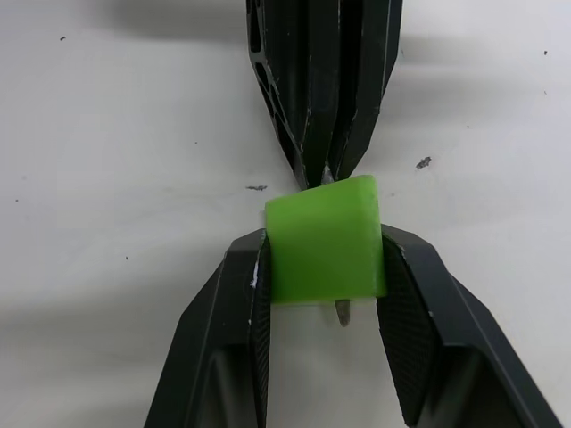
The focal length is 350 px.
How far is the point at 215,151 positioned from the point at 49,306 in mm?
59

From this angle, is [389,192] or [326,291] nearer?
[326,291]

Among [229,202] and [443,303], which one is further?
[229,202]

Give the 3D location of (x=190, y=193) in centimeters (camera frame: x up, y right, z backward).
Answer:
(0.5, -2.7, -10.1)

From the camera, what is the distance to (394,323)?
0.077 meters

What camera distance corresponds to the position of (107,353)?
8.5cm

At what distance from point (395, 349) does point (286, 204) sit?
0.139ft

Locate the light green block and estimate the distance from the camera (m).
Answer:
(325, 237), 0.083 m

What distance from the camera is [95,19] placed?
0.109m

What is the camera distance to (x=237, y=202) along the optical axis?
0.103 m

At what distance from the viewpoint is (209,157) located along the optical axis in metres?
0.105

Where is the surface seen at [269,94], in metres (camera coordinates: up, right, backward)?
(0.030, -0.004, -0.091)

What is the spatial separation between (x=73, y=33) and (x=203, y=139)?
5.2cm

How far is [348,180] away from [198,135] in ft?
0.162

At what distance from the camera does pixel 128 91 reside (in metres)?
0.105

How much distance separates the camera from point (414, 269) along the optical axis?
2.73 inches

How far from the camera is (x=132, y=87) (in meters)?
0.105
